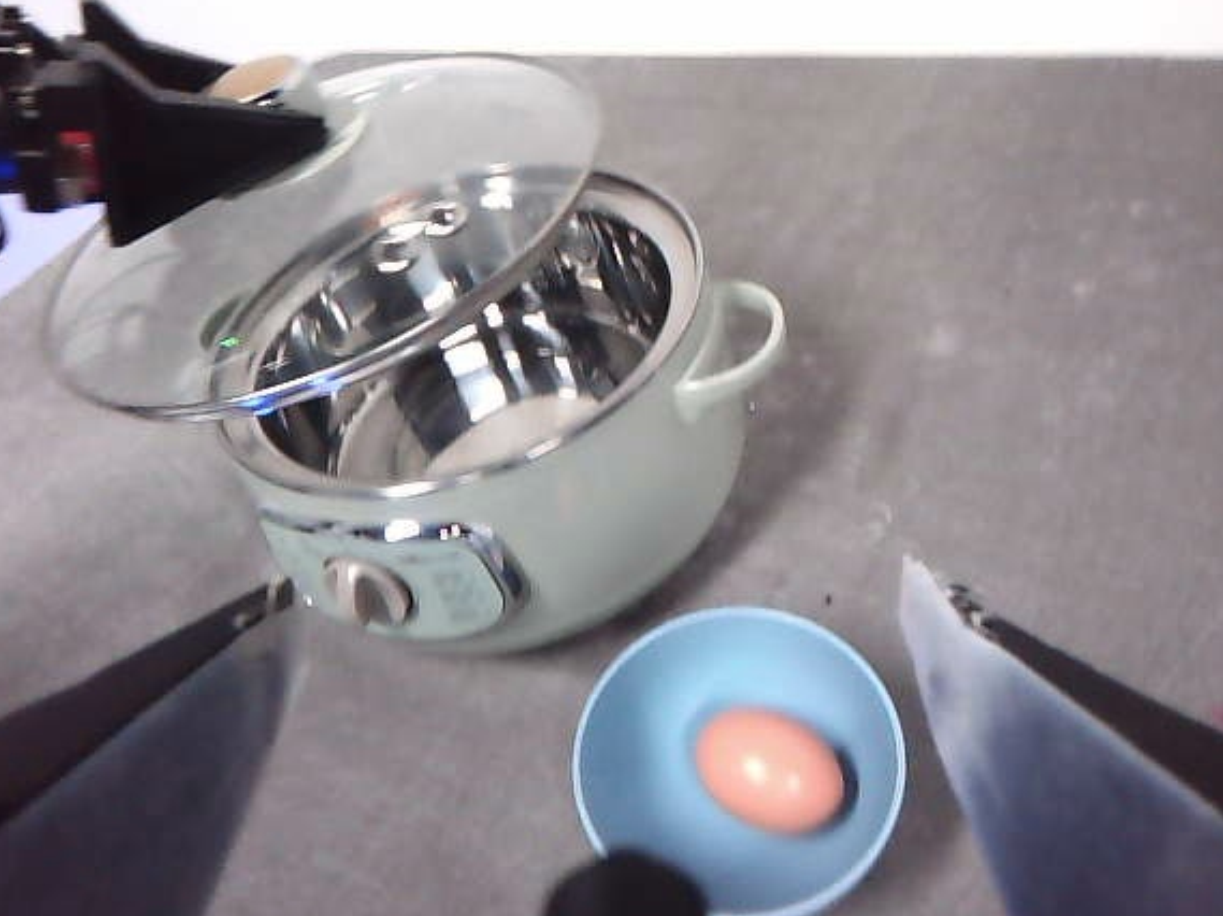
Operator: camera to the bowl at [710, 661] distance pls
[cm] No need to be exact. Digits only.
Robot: 40
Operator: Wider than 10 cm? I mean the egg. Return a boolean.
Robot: False
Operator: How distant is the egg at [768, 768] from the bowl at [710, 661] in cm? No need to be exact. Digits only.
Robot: 5
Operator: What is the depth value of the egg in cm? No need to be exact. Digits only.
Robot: 36
